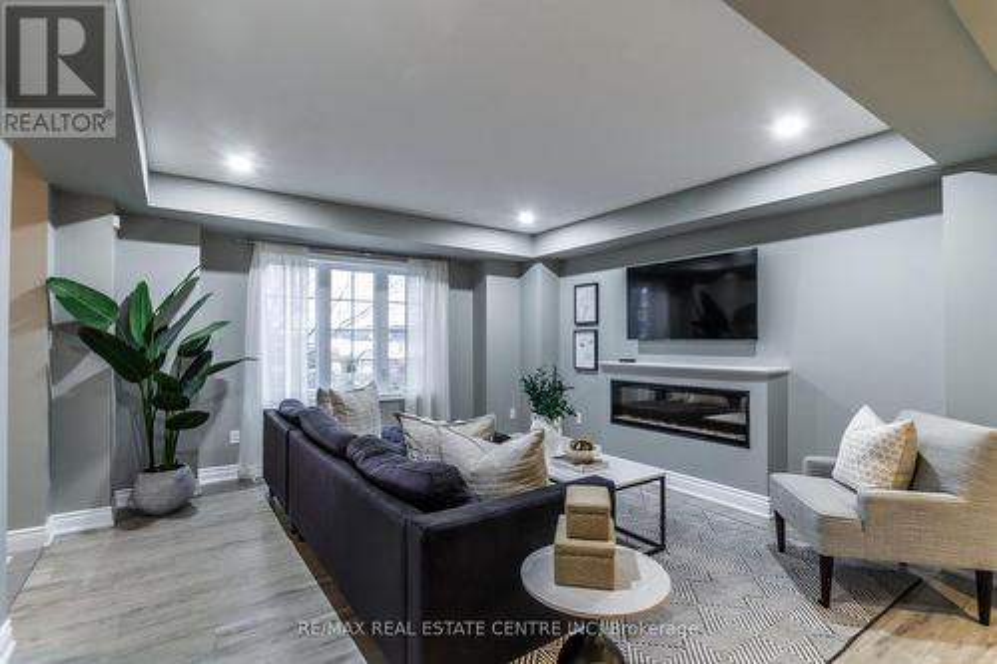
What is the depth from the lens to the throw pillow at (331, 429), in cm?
265.8
